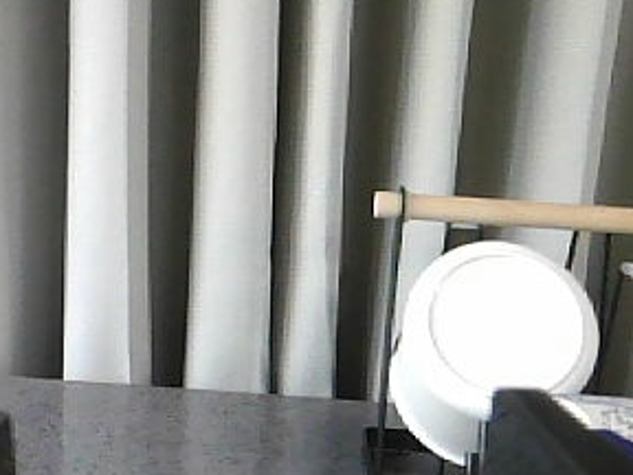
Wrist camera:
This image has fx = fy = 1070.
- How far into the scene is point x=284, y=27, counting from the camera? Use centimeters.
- Around 67.6 centimeters.
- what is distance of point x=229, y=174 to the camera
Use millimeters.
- Around 691 millimeters.
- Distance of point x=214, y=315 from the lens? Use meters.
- Around 0.724 meters.
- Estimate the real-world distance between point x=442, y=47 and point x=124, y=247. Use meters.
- Around 0.243 meters.
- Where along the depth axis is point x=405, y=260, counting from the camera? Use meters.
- Around 0.650 meters.
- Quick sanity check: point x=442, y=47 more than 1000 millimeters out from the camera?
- No.
